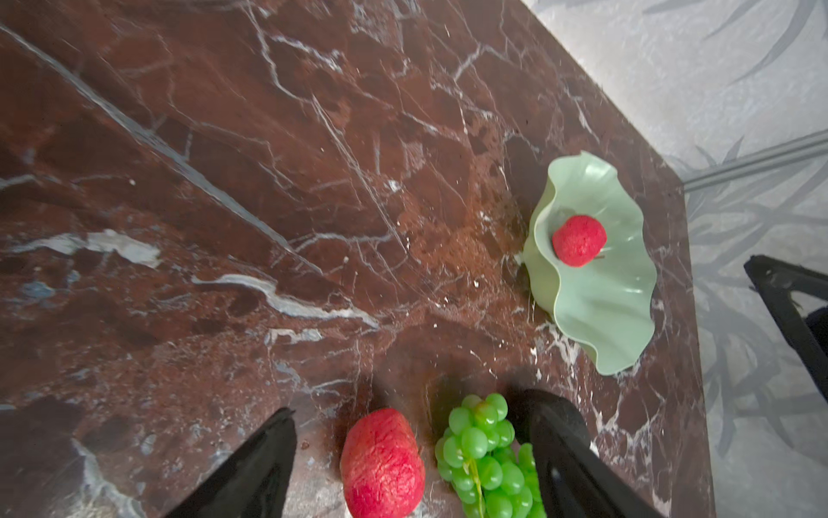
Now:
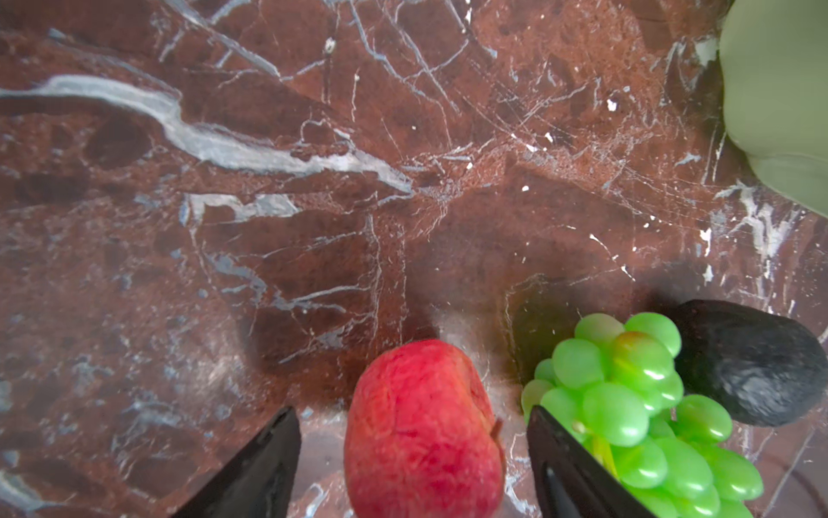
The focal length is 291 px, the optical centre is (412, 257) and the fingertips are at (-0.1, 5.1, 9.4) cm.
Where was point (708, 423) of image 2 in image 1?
[530, 459]
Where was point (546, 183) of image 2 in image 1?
[445, 323]
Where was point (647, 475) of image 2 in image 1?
[493, 480]
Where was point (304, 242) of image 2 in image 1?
[323, 354]
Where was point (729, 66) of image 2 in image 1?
[528, 267]
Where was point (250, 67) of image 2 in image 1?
[309, 269]
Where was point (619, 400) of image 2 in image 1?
[476, 435]
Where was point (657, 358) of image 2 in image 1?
[491, 413]
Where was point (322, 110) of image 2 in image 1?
[339, 288]
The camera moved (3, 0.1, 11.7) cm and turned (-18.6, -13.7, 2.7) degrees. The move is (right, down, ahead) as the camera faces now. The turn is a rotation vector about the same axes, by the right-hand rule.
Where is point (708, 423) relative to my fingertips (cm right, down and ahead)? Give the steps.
In image 1: (530, 459)
Lens distortion: small
Without the rotation = (530, 459) rotated by (18.6, 13.7, -2.7) degrees = (602, 350)
Shift in x = 602 − 708 = -106 px
Pixels from centre = 602 − 412 = 190 px
Depth = (focal length × move right − pixels from centre × move ahead) / shift = (291 × 3 − 190 × 11.7) / (-106) = (873 − 2223) / (-106) = -1350 / (-106) = 12.7 cm
Right of the camera ≈ 13.0 cm
Down from the camera ≈ 6.8 cm
From the fingertips = (right, down, depth) − fingertips = (13.0, 6.8, 12.7) − (-0.1, 5.1, 9.4) = (13.1, 1.7, 3.3) cm
Between the fingers? no
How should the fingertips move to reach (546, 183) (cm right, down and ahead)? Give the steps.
In image 1: (445, 323)
Lens distortion: small, but non-square pixels can throw off triangulation
Depth by eye ≈ 14.0 cm
Right of the camera ≈ 6.5 cm
Down from the camera ≈ -3.4 cm
From the fingertips = (right, down, depth) − fingertips = (6.5, -3.4, 14.0) − (-0.1, 5.1, 9.4) = (6.6, -8.5, 4.6) cm
Between the fingers? no
